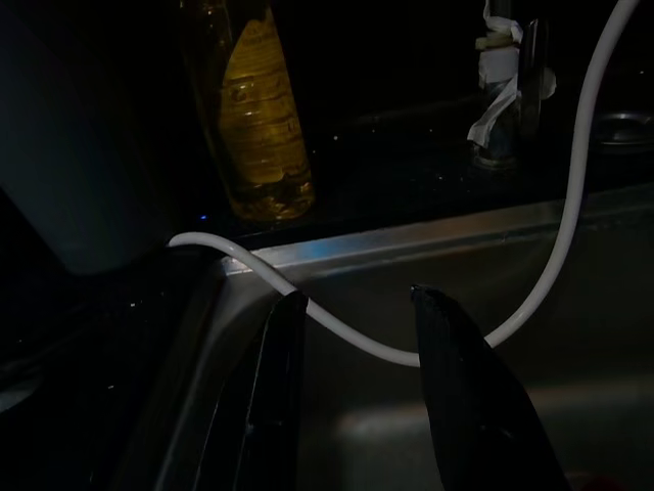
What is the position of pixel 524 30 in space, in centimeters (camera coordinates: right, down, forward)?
(12.6, -13.3, 26.2)

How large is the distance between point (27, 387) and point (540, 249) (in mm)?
348

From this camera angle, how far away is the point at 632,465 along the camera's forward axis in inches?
13.52

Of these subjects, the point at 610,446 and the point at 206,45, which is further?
the point at 610,446

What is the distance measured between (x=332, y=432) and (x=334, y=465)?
0.094 ft

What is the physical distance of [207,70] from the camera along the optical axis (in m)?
0.321

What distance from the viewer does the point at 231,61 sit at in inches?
12.38

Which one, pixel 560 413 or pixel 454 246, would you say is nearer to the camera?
pixel 454 246

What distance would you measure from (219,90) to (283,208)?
0.353 feet

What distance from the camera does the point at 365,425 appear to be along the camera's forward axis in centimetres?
38.7

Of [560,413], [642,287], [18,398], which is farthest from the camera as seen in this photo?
[560,413]

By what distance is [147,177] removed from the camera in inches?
12.98

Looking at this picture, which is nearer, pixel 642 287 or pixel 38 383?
pixel 38 383

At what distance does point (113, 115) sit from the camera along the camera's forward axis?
29.7 cm

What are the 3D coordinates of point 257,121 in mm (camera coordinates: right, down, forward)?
(-57, -95, 334)

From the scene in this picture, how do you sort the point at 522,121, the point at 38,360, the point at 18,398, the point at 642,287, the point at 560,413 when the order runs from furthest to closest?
the point at 560,413 → the point at 642,287 → the point at 522,121 → the point at 38,360 → the point at 18,398

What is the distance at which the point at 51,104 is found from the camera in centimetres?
26.9

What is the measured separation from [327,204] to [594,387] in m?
0.294

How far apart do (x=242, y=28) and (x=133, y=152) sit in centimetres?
12.4

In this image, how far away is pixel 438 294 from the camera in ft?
0.325

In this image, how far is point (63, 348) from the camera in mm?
250

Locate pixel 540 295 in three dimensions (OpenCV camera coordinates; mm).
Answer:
(164, 43, 316)

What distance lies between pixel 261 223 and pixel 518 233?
21.3 cm
